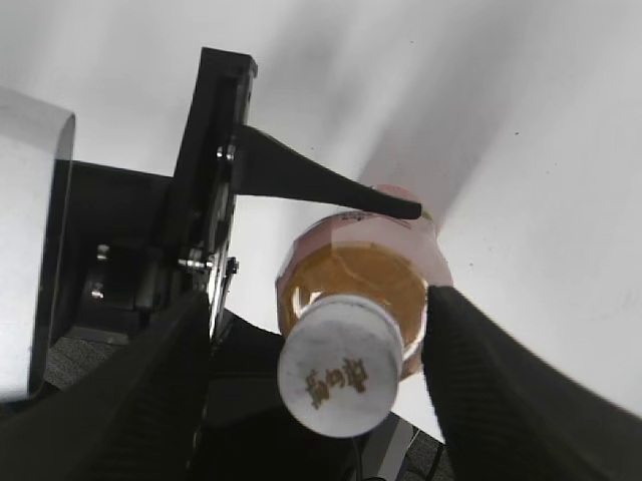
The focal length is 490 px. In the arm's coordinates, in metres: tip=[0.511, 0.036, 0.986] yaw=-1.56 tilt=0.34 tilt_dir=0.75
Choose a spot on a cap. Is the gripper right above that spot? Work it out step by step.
Cap: at (342, 366)
Where the gripper would land: (318, 325)
Gap right in the image ≈ 0.006 m
Gap up in the image ≈ -0.007 m
Image right, in the arm's axes = (cos(yaw), sin(yaw)) = (cos(-1.56), sin(-1.56)) = (0.011, -1.000)
Image up, in the arm's axes = (-sin(yaw), cos(yaw)) = (1.000, 0.011)
Move = gap right × image right + gap up × image up = 0.006 × (0.011, -1.000) + (-0.007) × (1.000, 0.011) = (-0.007, -0.006) m
New position = tip + move = (0.511, 0.036) + (-0.007, -0.006) = (0.504, 0.030) m
Length of the move = √((-0.007)² + (-0.006)²) = 0.009 m
Lined up (within 0.02 m)? 0.009 < 0.02, so yes
